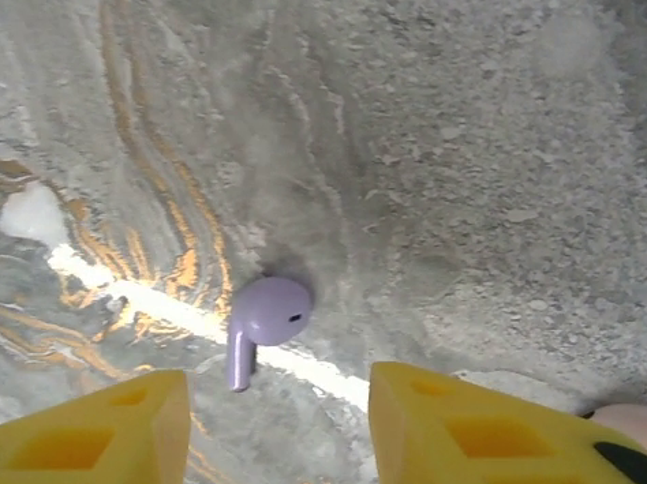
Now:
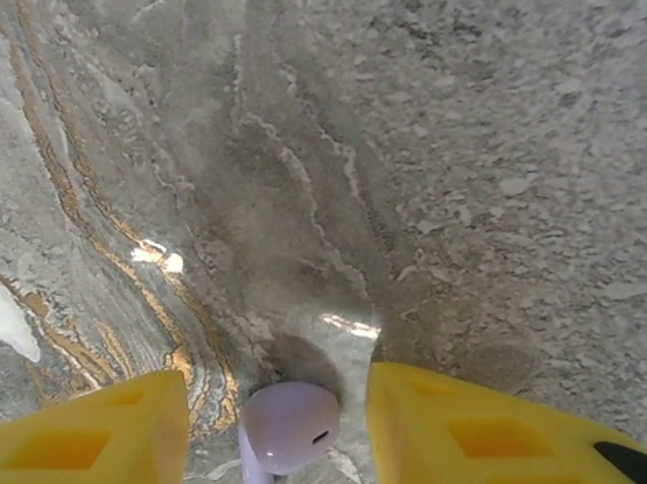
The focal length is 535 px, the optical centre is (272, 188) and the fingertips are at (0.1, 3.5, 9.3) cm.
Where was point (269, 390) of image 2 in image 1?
[256, 285]
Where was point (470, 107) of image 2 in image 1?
[424, 74]
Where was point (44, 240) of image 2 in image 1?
[95, 155]
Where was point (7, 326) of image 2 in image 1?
[47, 228]
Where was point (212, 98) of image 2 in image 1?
[246, 53]
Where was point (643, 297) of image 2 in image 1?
[532, 221]
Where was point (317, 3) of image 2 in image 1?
out of view
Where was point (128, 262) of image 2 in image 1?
[161, 176]
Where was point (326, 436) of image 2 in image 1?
[299, 322]
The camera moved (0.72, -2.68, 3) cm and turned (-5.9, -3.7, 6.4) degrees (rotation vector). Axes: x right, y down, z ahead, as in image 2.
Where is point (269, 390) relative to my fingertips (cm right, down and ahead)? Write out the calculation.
Match in image 1: (256, 285)
Lens distortion: small
With the camera's turn undone = (256, 285) rotated by (5.9, 3.7, -6.4) degrees = (298, 228)
Parallax in y = 228 - 390 = -162 px
Pixels from centre = 228 - 188 = 40 px
Depth = (focal length * move down - pixels from centre * move ahead) / parallax = (535 * (-2.68) - 40 * 3) / (-162) = (-1433.8 - 120) / (-162) = -1553.8 / (-162) = 9.6 cm
Right of the camera = (x - centre x) * depth / focal length = (269 - 272) * 9.6 / 535 = -0.1 cm
Down from the camera = (y - centre y) * depth / focal length = (390 - 188) * 9.6 / 535 = 3.6 cm
Offset = (right, down, depth) - fingertips = (-0.1, 3.6, 9.6) - (0.1, 3.5, 9.3) = (-0.2, 0.1, 0.3) cm
Between the fingers? yes
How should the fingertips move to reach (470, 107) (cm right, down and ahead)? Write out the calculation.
Match in image 1: (424, 74)
Lens distortion: small
With the camera's turn undone = (424, 74) rotated by (5.9, 3.7, -6.4) degrees = (450, -7)
Parallax in y = -7 - 107 = -114 px
Pixels from centre = -7 - 188 = -195 px
Depth = (focal length * move down - pixels from centre * move ahead) / parallax = (535 * (-2.68) - (-195) * 3) / (-114) = (-1433.8 - (-585)) / (-114) = -848.8 / (-114) = 7.4 cm
Right of the camera = (x - centre x) * depth / focal length = (470 - 272) * 7.4 / 535 = 2.7 cm
Down from the camera = (y - centre y) * depth / focal length = (107 - 188) * 7.4 / 535 = -1.1 cm
Offset = (right, down, depth) - fingertips = (2.7, -1.1, 7.4) - (0.1, 3.5, 9.3) = (2.6, -4.6, -1.9) cm
Between the fingers? no
